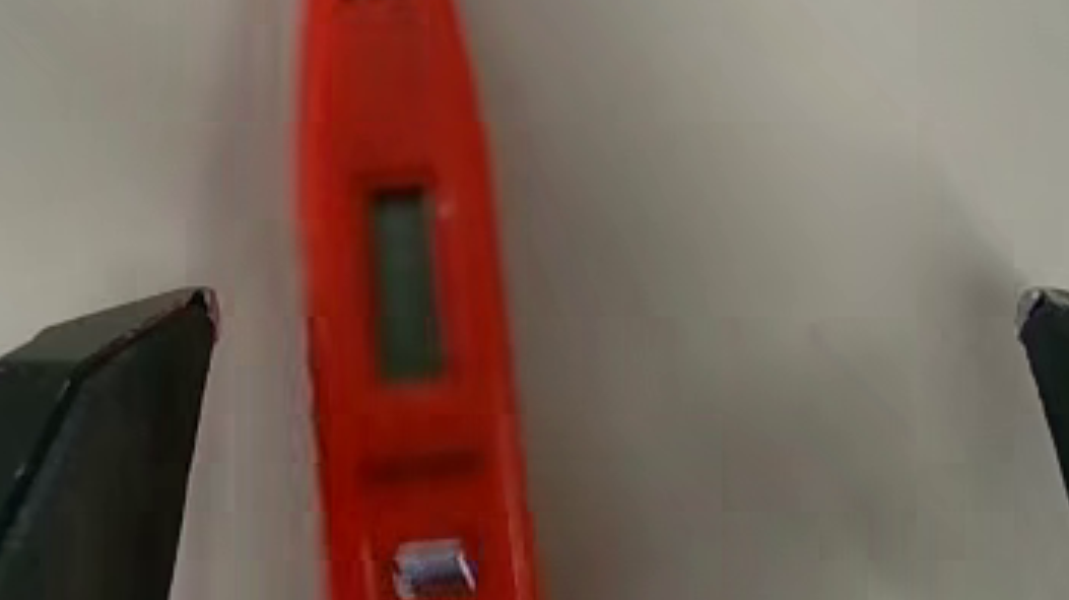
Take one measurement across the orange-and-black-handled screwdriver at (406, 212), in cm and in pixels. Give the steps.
True size ≈ 1.6 cm
Edge pixels: (302, 220), (493, 206)
Apparent size = √((493 - 302)² + (220 - 206)²) = 192 px
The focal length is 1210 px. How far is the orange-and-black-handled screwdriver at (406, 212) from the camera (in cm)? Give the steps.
Depth = focal length · true size / apparent size = 1210 · 1.6 / 192 = 10.1 cm
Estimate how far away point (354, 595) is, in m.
0.092
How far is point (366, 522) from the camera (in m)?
0.093
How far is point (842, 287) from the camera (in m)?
0.110
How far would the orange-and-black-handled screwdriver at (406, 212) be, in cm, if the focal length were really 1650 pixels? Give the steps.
Depth = focal length · true size / apparent size = 1650 · 1.6 / 192 = 13.8 cm
